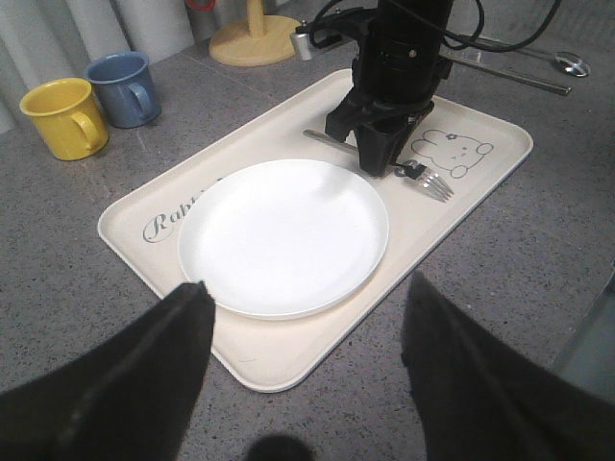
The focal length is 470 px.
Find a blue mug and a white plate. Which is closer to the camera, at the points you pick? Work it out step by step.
Blue mug: pixel (120, 77), depth ≈ 58.1 cm
White plate: pixel (284, 235), depth ≈ 42.6 cm
Depths: 42.6 < 58.1
Closer to the camera: white plate
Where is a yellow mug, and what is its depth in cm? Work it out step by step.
Position in the image: (61, 108)
Edge pixels: (50, 82), (78, 158)
Span in pixels = √((78 - 50)² + (158 - 82)²) = 81 px
True span ≈ 9.2 cm
Distance = focal length × true span / span in pixels = 470 × 9.2 / 81 = 53.4 cm
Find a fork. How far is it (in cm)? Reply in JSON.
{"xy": [434, 186], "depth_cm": 45.6}
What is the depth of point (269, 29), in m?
0.729
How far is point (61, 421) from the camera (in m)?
0.065
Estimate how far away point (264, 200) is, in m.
0.462
